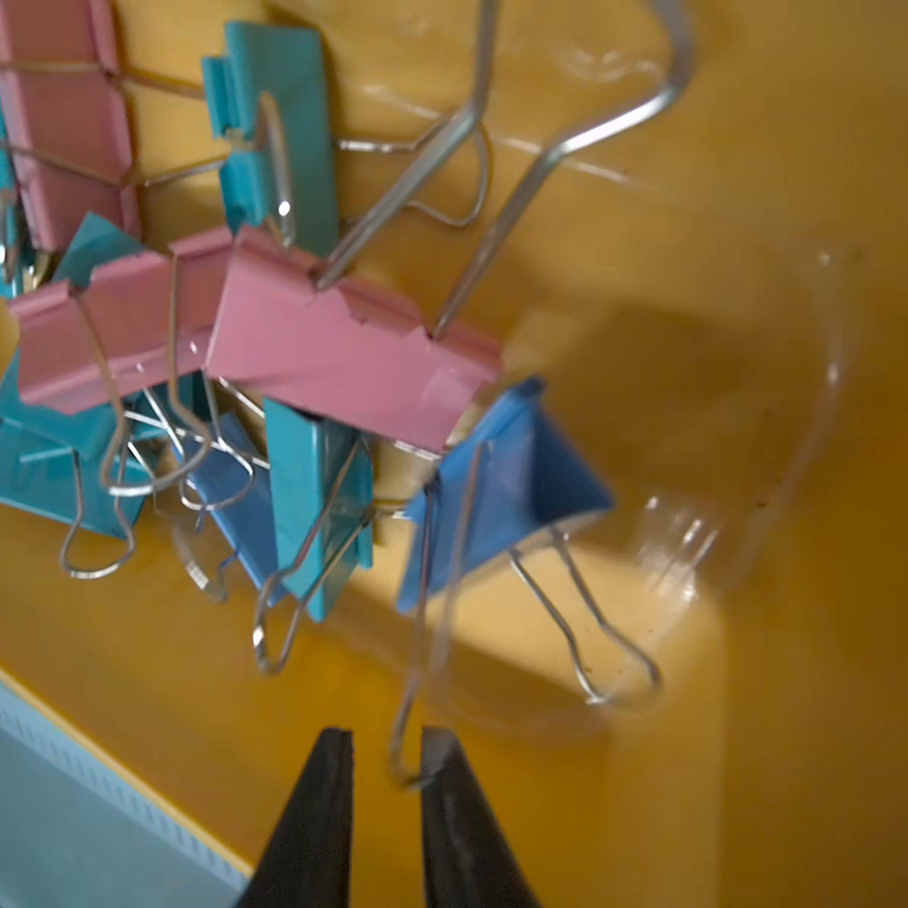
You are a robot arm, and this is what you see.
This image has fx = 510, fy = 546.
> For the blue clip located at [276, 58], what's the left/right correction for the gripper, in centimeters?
left 2.1 centimeters
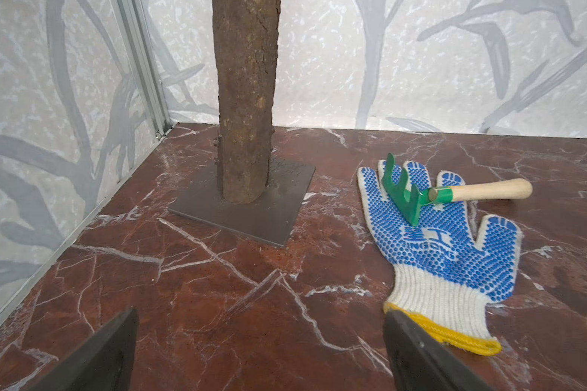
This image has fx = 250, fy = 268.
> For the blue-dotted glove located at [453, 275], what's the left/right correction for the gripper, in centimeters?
right 16.8 centimeters
